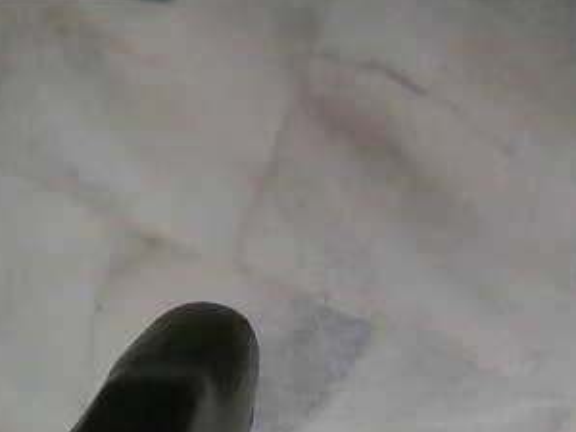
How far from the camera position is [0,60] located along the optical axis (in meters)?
0.80

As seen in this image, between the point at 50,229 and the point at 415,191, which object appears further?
the point at 50,229

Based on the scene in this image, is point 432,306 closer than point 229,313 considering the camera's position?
No

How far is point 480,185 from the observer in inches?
25.01

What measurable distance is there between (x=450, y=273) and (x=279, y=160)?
0.589ft

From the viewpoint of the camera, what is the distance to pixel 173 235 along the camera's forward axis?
0.73m

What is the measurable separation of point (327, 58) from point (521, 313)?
272 mm

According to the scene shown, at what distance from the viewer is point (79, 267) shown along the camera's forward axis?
775 mm

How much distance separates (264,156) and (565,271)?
0.914 ft

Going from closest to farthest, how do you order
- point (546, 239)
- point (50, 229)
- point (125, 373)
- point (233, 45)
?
1. point (125, 373)
2. point (546, 239)
3. point (233, 45)
4. point (50, 229)

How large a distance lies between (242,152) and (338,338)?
0.19 metres

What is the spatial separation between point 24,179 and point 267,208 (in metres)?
0.26

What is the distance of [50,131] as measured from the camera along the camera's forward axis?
0.78 m

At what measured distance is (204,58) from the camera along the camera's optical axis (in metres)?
0.71

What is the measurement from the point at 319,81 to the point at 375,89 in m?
0.05

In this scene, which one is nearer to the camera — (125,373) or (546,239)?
(125,373)

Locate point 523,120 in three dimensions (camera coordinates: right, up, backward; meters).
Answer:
(0.190, 0.078, -0.620)

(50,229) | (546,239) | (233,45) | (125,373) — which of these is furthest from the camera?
(50,229)

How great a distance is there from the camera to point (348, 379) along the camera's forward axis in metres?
0.69

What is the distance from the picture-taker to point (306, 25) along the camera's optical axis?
0.68 m

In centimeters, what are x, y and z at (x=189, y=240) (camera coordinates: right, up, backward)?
(-9.0, -2.4, -72.9)

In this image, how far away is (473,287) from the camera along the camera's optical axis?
2.111ft

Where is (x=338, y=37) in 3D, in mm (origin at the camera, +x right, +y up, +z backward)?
(43, 150, -669)
